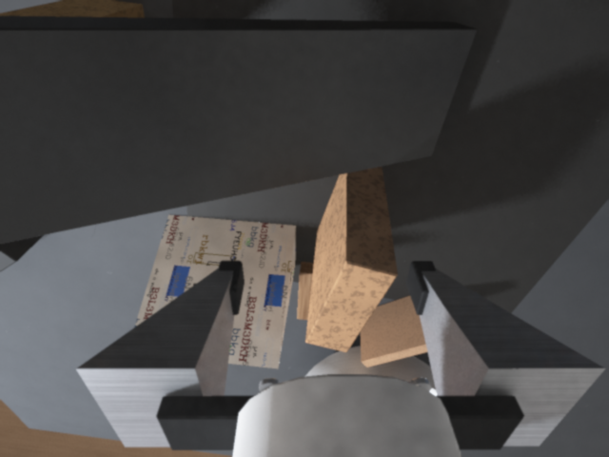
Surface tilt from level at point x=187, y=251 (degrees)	65 deg
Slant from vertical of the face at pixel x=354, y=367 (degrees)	17 deg
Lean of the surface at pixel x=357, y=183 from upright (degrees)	0 deg
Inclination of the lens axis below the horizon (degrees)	51 deg
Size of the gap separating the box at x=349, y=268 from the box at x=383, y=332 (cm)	8.9 centimetres
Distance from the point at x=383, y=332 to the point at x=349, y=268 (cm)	17.6 centimetres
